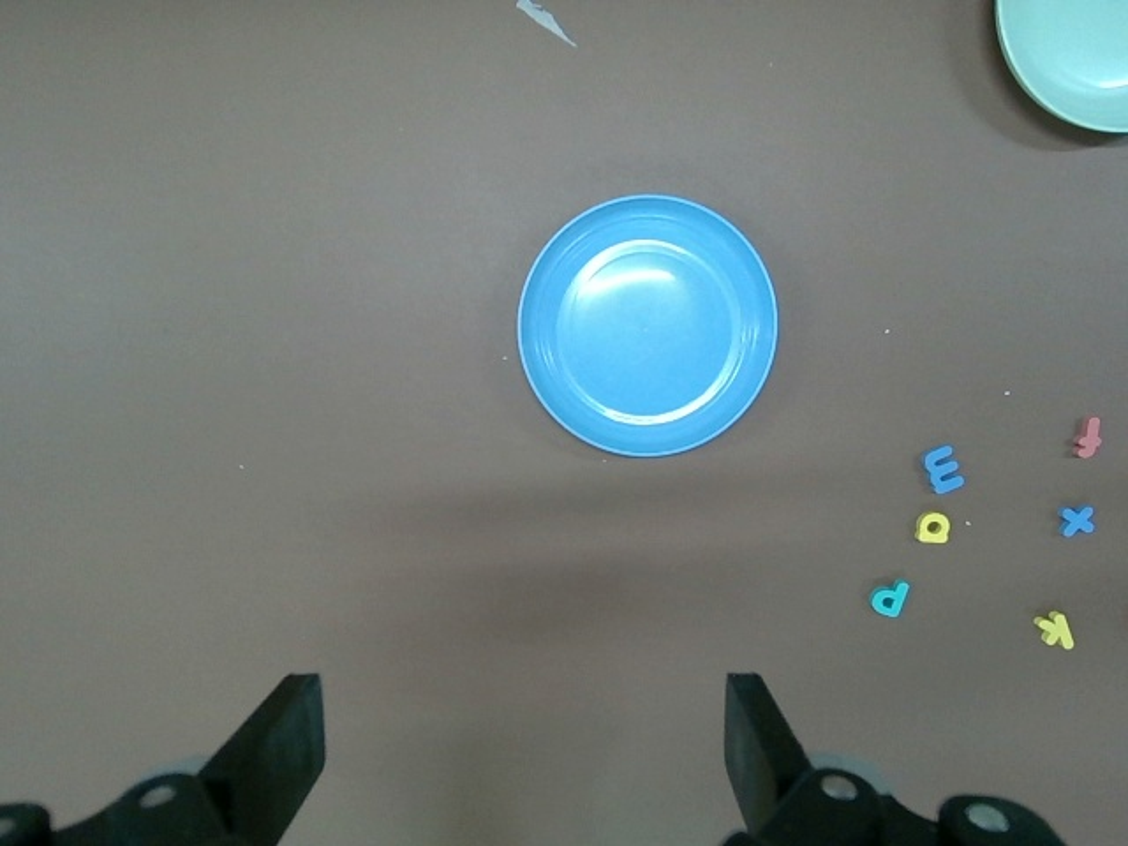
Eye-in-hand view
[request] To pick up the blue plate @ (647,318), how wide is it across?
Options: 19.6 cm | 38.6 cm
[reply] 19.6 cm
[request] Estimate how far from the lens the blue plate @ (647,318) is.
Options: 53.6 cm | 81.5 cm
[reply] 53.6 cm
